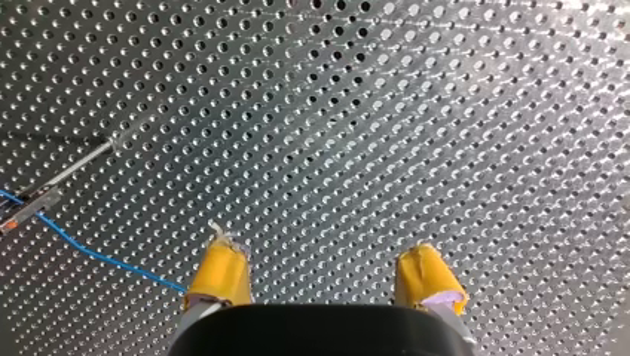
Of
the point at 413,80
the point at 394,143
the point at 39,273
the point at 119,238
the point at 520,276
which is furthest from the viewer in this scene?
the point at 39,273

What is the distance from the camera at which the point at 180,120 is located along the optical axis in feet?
1.380

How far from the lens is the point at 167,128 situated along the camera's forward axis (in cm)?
43.0

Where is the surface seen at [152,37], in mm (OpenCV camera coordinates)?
(-143, -133, 391)

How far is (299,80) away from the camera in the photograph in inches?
15.47

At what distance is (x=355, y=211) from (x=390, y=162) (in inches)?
2.44

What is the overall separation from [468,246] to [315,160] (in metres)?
0.174

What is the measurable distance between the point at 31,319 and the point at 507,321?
1.829 feet

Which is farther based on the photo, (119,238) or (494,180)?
(119,238)

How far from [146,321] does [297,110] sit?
0.318 meters

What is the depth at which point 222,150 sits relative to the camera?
42.9cm

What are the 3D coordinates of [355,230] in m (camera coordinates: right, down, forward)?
(0.039, 0.041, 0.451)

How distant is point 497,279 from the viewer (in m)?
0.456

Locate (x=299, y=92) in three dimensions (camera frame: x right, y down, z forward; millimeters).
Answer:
(-16, -87, 398)

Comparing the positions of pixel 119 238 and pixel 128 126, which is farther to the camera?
pixel 119 238

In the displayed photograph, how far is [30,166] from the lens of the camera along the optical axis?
45.8 cm

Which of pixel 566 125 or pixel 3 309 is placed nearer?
pixel 566 125

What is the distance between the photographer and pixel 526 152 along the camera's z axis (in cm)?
39.9

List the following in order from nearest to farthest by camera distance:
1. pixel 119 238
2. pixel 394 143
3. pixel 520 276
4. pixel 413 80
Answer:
pixel 413 80
pixel 394 143
pixel 520 276
pixel 119 238

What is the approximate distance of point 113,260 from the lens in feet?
1.554

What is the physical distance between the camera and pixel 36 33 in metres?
0.399

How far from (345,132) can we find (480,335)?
0.272m

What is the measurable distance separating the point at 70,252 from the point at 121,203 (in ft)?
0.318
